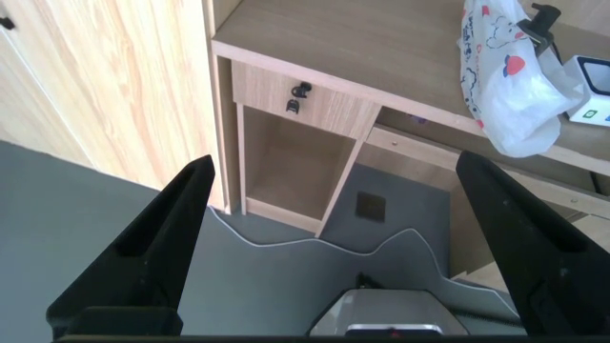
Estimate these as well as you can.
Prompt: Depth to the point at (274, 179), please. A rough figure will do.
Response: ~108 cm

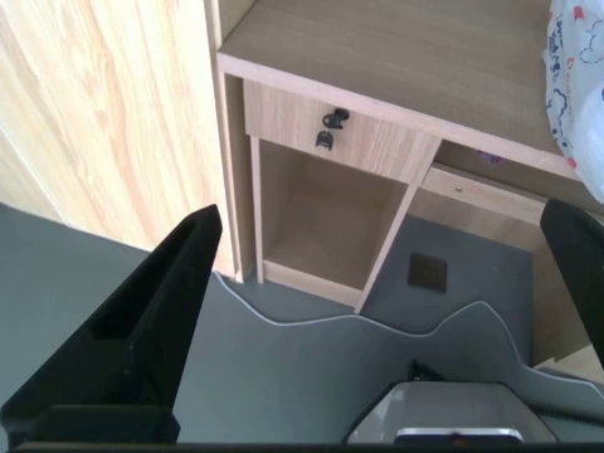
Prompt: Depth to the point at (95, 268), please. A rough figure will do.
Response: ~114 cm

